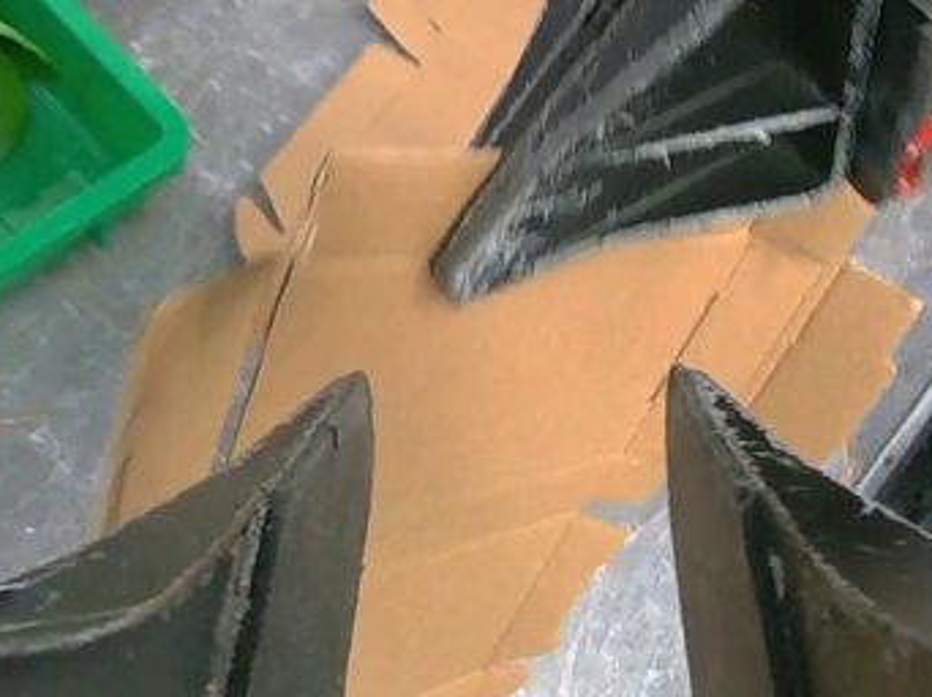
Prompt: Figure out the distance from the fingertips to the green vegetable crate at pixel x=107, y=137. Answer in m. Leave out the unit.
Response: 0.392

Prompt: Moving forward 0.08 m along where it's aimed, does the hand stay short of the cardboard box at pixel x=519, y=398? True or false?
Response: False.

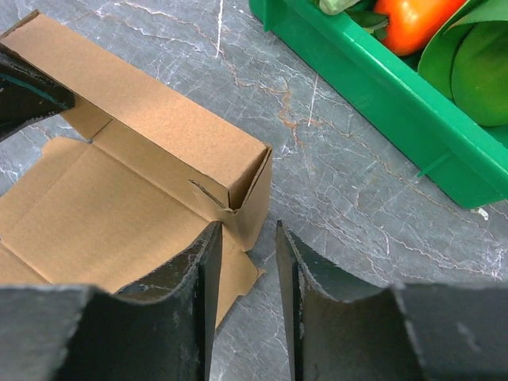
Prompt: Figure out the distance from the fingertips to the cardboard box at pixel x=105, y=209. Answer in m. Leave out the unit.
Response: 0.101

